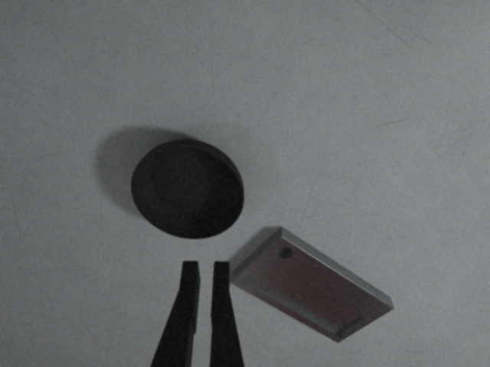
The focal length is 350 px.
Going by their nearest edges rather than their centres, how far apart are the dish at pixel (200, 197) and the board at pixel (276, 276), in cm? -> 4.5
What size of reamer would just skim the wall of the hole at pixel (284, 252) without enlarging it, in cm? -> 1.4
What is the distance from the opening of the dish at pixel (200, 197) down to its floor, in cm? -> 2.2
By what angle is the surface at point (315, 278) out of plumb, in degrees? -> 90
